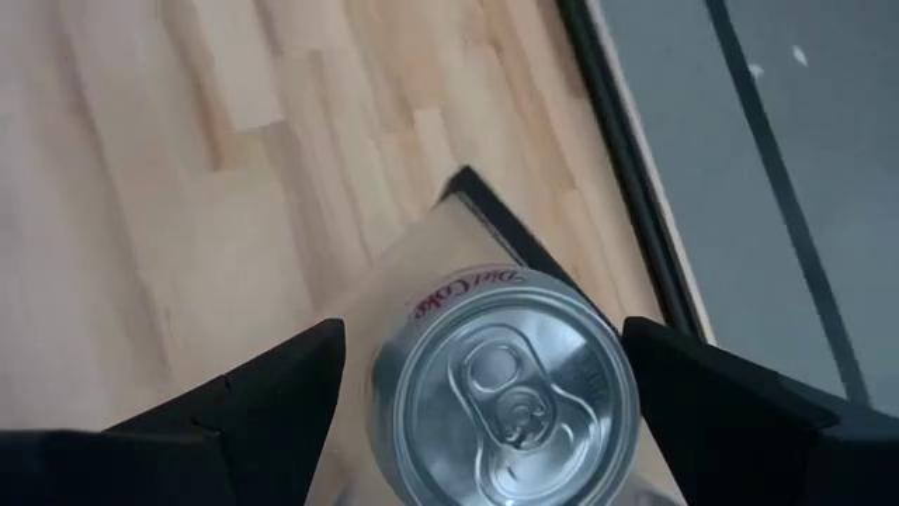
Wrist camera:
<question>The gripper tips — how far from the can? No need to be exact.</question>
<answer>20 mm away.</answer>
